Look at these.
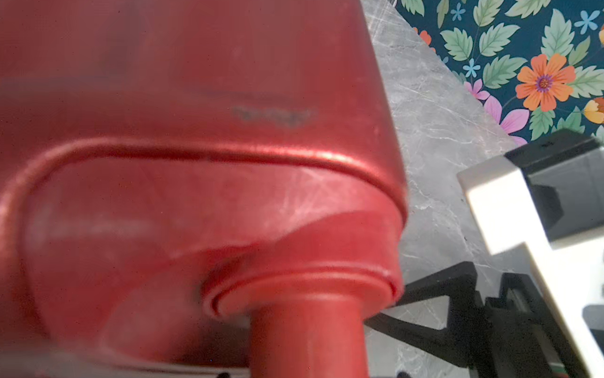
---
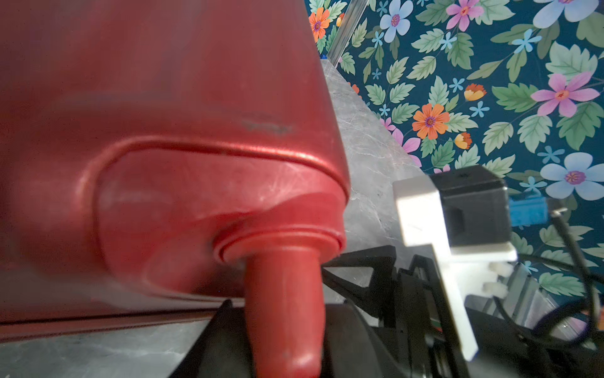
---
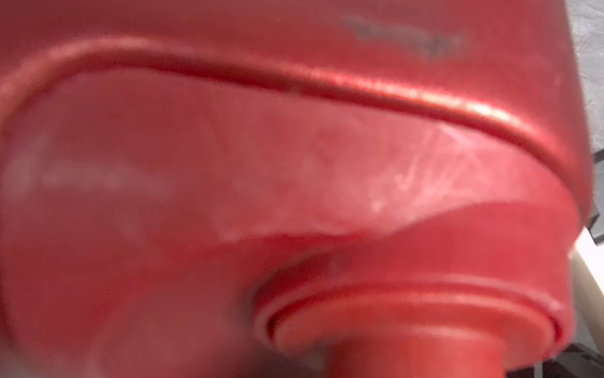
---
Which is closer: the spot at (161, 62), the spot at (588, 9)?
the spot at (161, 62)
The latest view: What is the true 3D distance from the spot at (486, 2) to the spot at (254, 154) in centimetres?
3.5 centimeters
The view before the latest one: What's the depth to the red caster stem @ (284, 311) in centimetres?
5.9 centimeters
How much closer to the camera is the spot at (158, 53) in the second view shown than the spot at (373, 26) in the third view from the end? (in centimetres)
56.0 centimeters
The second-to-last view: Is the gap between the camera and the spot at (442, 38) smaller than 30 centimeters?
no
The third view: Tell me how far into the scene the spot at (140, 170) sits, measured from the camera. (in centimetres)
6.0 centimeters
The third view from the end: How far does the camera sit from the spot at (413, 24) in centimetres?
69.5 centimeters
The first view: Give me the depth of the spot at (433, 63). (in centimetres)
60.6 centimeters
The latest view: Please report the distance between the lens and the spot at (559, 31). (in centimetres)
6.4 centimeters
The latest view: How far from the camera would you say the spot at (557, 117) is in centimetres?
5.7 centimeters
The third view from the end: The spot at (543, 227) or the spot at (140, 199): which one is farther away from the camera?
the spot at (543, 227)
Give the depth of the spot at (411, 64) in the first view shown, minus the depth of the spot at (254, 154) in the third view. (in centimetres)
52.6 centimeters
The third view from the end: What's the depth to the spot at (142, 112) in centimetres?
5.6 centimeters
